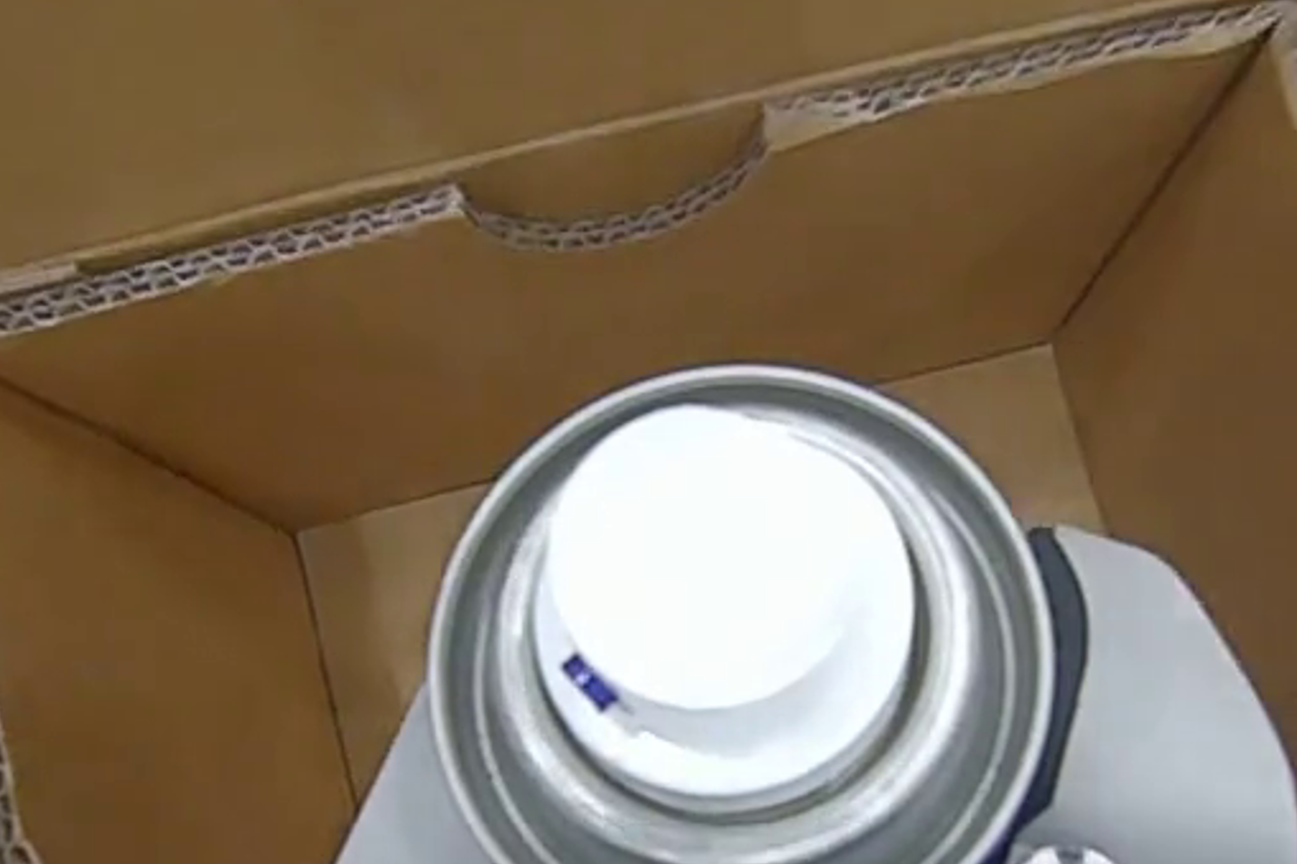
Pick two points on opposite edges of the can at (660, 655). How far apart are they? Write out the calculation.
Actual size ≈ 4.7 cm
Edge pixels: (437, 608), (1043, 736)
Apparent size = √((1043 - 437)² + (736 - 608)²) = 619 px
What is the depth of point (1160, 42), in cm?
20.0
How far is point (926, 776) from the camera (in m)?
0.09
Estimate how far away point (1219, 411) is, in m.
0.26
